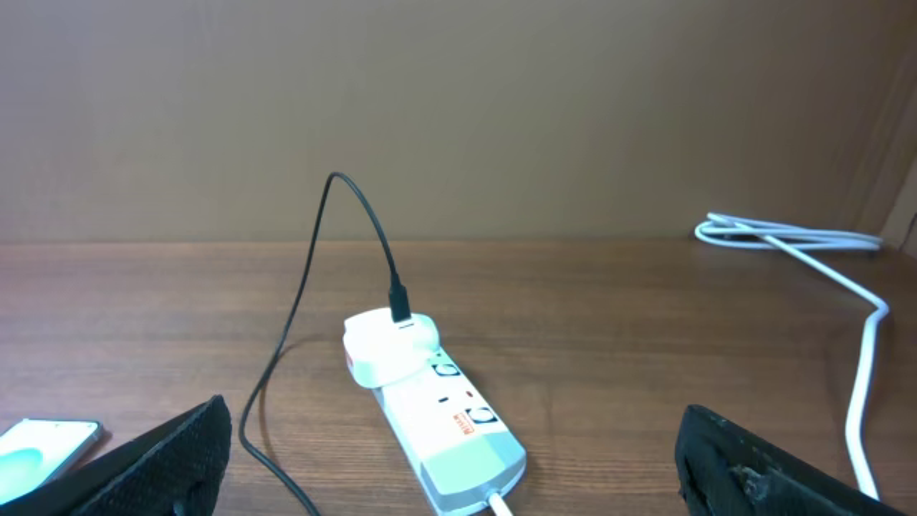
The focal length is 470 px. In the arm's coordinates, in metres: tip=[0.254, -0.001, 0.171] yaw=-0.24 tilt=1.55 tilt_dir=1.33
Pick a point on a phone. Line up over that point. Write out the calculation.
Phone: at (43, 445)
Where the gripper would land: below the picture
Error right in the picture ≈ -0.286 m
Error up in the picture ≈ 0.159 m
Picture right, in the arm's axes = (cos(yaw), sin(yaw)) = (cos(-0.24), sin(-0.24)) = (0.971, -0.238)
Picture up, in the arm's axes = (-sin(yaw), cos(yaw)) = (0.238, 0.971)
Move = error right × picture right + error up × picture up = -0.286 × (0.971, -0.238) + 0.159 × (0.238, 0.971) = (-0.240, 0.222) m
Goal = tip + move = (0.254, -0.001) + (-0.240, 0.222) = (0.014, 0.221) m
Distance to move = √((-0.240)² + 0.222²) = 0.327 m
Lined up before the move (within 0.02 m)? 0.327 ≥ 0.02, so no
